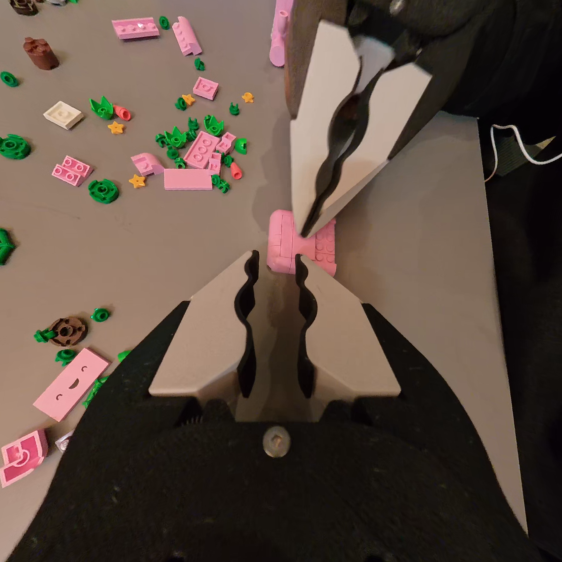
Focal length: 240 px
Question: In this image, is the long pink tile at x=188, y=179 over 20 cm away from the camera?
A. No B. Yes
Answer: A.

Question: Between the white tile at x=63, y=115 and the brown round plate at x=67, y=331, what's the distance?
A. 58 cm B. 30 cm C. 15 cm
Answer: C.

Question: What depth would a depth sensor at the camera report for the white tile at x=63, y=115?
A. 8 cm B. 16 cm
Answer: B.

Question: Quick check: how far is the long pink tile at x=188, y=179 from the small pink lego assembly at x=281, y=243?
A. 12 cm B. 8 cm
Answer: B.

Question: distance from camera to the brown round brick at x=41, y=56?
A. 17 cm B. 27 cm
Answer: A.

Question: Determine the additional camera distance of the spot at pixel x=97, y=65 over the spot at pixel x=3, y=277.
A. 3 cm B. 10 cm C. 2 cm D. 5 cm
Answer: D.

